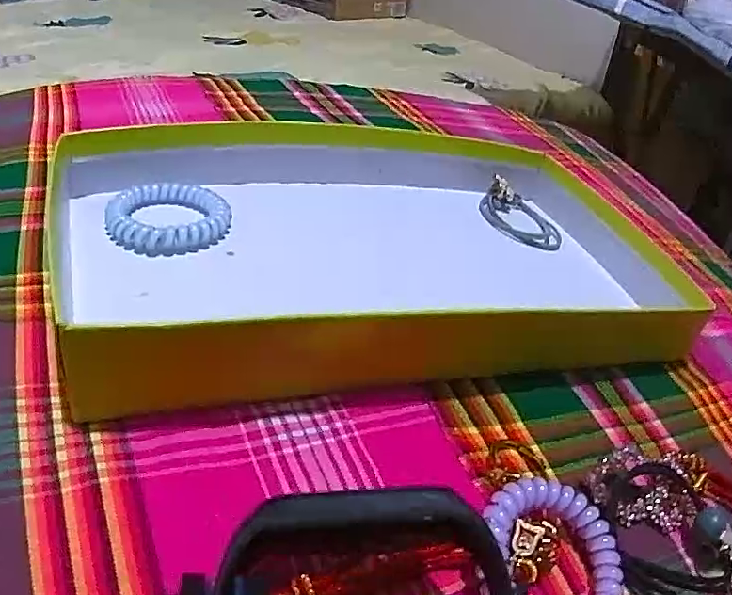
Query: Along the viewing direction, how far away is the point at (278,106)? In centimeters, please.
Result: 40.5 cm
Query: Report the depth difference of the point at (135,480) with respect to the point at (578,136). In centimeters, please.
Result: -43.2 cm
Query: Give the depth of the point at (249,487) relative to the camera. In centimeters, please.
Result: 14.3 cm
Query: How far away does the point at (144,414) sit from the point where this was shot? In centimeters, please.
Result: 15.1 cm
